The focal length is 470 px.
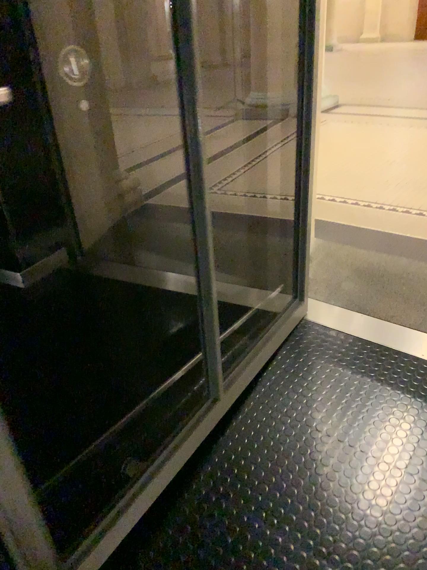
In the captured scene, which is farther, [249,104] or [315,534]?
[249,104]

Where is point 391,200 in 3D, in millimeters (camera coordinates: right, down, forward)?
(1179, -516, 3121)

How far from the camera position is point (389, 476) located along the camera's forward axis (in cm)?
132

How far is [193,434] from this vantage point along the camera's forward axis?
1393 mm

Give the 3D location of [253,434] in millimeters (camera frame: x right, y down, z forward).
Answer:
(128, 486, 1482)

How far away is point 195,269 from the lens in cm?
125

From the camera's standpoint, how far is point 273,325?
182 cm

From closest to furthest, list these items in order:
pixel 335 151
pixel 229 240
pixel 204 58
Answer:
1. pixel 204 58
2. pixel 229 240
3. pixel 335 151

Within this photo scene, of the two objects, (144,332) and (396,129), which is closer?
(144,332)

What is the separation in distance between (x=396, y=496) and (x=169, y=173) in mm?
1030

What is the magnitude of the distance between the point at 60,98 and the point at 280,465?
112cm

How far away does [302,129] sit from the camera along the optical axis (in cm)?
186

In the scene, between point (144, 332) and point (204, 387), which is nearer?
point (144, 332)

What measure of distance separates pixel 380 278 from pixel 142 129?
4.99 ft

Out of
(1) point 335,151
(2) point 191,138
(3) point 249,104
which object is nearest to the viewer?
(2) point 191,138

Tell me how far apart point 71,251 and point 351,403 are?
105 centimetres

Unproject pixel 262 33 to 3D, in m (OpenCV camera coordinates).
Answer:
(0.16, -0.78, 1.51)

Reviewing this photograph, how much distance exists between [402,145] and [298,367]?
3.23 m

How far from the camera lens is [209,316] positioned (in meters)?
1.33

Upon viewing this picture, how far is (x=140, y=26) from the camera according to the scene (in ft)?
3.59

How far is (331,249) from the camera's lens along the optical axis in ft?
8.43

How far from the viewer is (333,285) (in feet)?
7.28

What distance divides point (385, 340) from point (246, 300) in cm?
59
